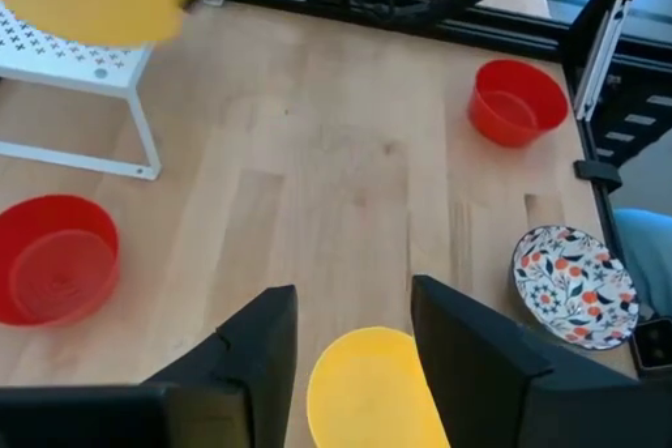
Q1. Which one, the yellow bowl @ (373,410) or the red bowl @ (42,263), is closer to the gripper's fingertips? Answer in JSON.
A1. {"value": "yellow bowl"}

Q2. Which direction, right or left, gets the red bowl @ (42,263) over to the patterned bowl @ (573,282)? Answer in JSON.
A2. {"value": "right"}

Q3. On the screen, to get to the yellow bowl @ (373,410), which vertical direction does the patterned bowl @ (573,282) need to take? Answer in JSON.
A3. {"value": "down"}

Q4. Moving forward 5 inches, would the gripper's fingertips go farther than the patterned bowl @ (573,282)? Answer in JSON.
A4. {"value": false}

